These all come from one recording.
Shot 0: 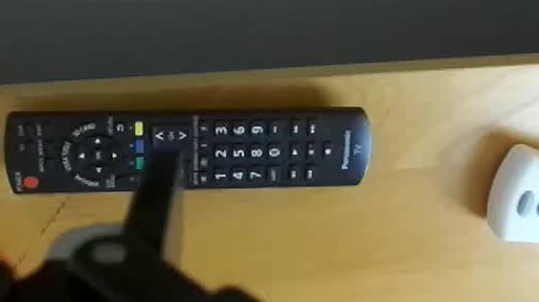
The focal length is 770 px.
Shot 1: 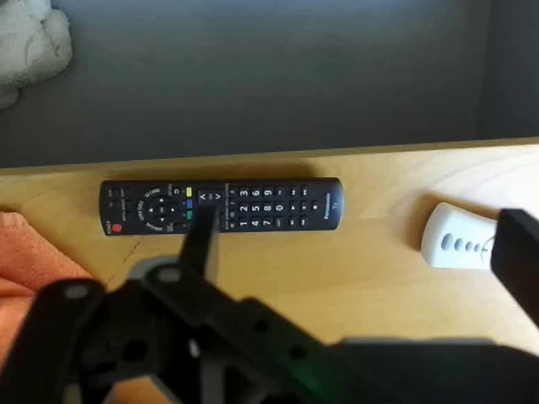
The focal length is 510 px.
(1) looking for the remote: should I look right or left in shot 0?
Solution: left
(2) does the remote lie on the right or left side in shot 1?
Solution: left
